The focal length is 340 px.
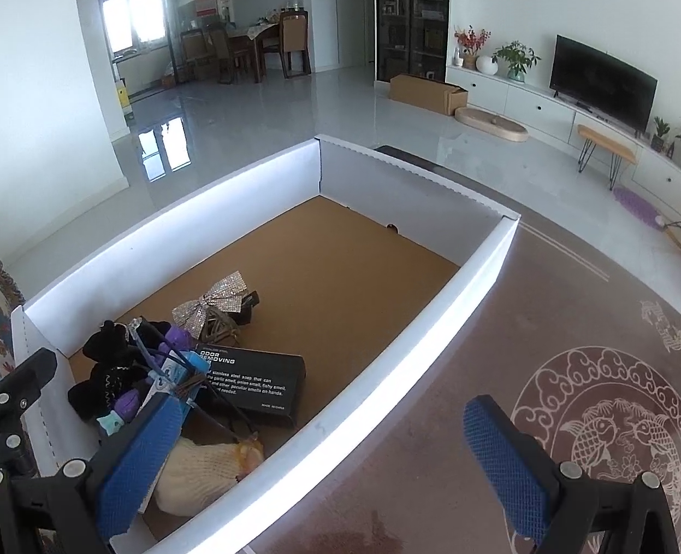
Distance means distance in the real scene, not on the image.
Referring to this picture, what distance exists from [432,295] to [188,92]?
4.580 metres

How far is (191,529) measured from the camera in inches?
5.12

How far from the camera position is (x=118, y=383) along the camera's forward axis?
10.43 inches

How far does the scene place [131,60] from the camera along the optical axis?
3.456 m

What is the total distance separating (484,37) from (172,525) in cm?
338.9

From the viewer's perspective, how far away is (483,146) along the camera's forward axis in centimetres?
207.0

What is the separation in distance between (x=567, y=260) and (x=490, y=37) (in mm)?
2869

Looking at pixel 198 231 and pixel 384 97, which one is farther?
pixel 384 97

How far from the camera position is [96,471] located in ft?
0.180

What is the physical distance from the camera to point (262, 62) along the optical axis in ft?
11.648

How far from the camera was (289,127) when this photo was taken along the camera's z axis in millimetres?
2276

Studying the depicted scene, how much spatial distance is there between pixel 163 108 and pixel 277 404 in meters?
4.130

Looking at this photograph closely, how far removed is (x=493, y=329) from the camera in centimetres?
35.6

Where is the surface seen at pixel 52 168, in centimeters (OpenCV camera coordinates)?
(-155.9, -63.7, 127.3)

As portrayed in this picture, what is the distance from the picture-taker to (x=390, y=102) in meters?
2.736

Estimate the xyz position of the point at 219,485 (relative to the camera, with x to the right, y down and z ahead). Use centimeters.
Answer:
(-9.1, 15.8, 20.9)

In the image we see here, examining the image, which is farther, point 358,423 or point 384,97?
point 384,97

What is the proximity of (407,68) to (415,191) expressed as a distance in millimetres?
3180

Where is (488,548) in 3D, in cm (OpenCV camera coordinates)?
(12.9, 22.0, 19.0)

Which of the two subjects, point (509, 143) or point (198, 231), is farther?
point (509, 143)

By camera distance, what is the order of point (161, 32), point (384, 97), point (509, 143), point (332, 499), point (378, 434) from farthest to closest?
point (161, 32)
point (384, 97)
point (509, 143)
point (378, 434)
point (332, 499)

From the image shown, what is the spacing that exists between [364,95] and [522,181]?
6.030ft

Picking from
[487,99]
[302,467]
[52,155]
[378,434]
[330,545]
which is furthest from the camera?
[487,99]
